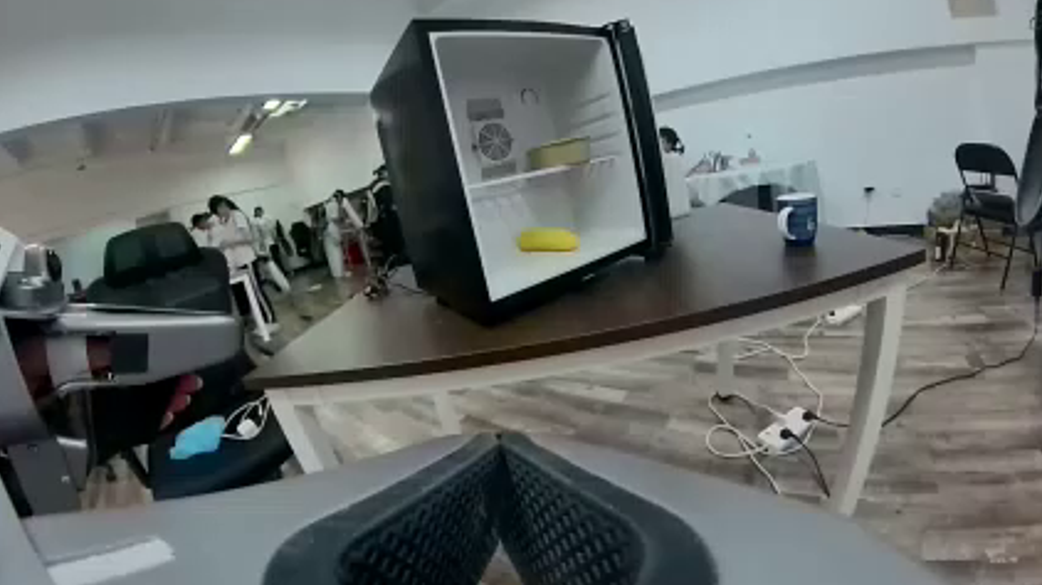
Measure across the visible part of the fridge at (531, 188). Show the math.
Physical span ≈ 48.3 cm
Endpoints: (491, 20), (557, 293)
Span in pixels = √((557 - 491)² + (293 - 20)²) = 281 px
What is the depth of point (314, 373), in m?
0.560
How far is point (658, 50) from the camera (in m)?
3.114
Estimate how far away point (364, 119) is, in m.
5.196
